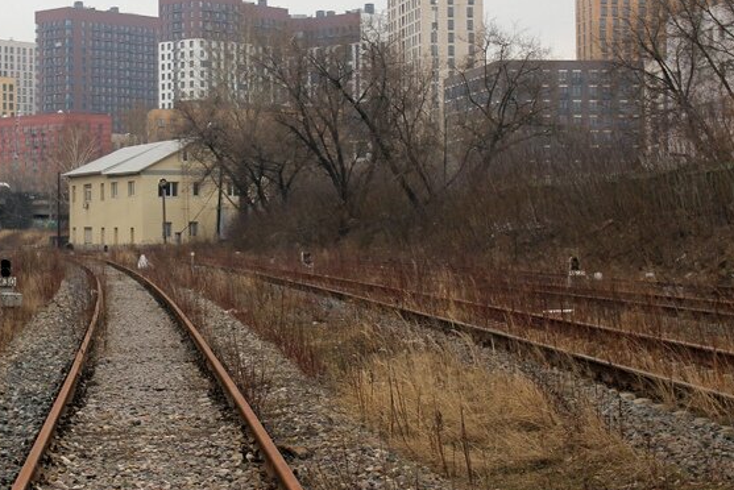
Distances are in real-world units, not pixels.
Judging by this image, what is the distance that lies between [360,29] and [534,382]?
42.9 metres

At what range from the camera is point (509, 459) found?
26.8 ft

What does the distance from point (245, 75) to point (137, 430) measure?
6063 centimetres

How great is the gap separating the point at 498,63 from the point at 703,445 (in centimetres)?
4261

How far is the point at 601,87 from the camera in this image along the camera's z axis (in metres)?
61.4

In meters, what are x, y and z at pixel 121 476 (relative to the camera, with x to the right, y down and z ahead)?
(-1.71, 1.62, 7.77)

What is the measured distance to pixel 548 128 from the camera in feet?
163

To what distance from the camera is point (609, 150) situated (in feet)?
107

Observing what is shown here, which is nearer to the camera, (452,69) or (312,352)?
(312,352)

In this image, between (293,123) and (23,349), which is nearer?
(23,349)

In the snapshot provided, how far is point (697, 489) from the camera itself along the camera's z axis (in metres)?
6.97

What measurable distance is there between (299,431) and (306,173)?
52.9 m

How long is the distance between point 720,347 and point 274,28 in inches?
2030

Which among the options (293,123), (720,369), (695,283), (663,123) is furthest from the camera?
(293,123)

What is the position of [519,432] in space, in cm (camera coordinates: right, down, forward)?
(118, 146, 895)

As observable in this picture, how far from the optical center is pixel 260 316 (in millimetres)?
19718

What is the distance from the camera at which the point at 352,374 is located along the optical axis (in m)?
12.1

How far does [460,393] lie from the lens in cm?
1015

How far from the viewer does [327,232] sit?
5133 cm

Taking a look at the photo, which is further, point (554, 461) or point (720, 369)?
point (720, 369)

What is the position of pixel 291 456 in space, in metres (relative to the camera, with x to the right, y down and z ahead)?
(-0.55, 1.55, 8.25)

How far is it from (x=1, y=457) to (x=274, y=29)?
53.3 metres

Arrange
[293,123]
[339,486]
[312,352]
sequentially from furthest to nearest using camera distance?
[293,123], [312,352], [339,486]
